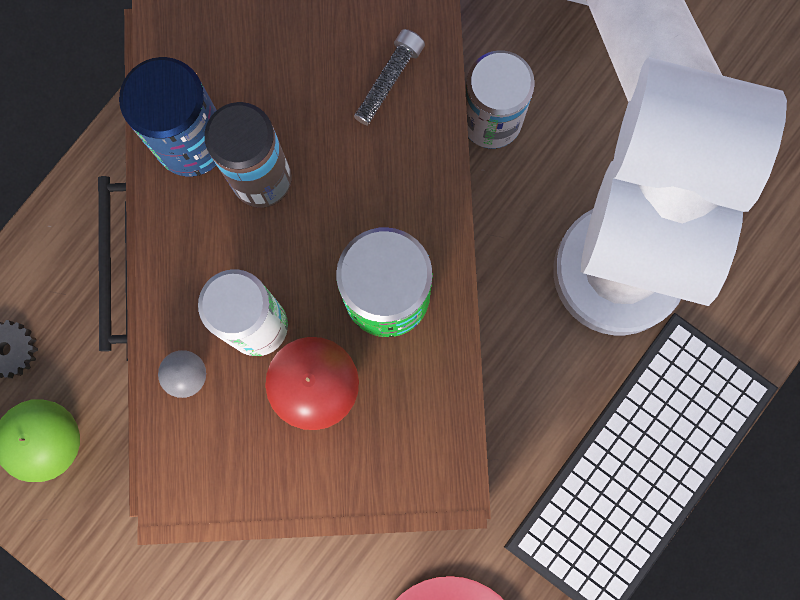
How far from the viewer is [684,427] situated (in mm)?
1104

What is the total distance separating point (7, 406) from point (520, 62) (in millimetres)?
636

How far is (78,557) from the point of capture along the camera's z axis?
110.7 cm

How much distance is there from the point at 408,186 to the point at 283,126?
0.407 ft

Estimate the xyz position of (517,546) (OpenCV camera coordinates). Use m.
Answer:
(0.119, 0.249, 1.091)

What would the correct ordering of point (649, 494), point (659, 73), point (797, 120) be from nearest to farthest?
1. point (659, 73)
2. point (649, 494)
3. point (797, 120)

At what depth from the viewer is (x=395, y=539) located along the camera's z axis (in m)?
1.107

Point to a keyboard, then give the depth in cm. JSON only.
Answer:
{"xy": [641, 466], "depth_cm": 109.9}

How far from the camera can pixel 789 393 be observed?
1931 mm

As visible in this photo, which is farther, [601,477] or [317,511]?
[601,477]

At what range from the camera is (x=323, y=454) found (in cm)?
91.6

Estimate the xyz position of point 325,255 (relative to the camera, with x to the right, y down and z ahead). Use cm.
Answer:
(-6.5, -3.9, 94.2)

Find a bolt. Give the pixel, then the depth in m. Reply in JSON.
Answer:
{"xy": [390, 73], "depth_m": 0.947}

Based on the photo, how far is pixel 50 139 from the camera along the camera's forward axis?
2.015 meters

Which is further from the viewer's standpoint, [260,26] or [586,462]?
[586,462]

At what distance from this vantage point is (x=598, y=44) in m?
1.184

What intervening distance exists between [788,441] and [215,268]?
1326 mm

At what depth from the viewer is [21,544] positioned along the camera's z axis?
111.0 cm

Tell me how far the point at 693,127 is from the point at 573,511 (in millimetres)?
430
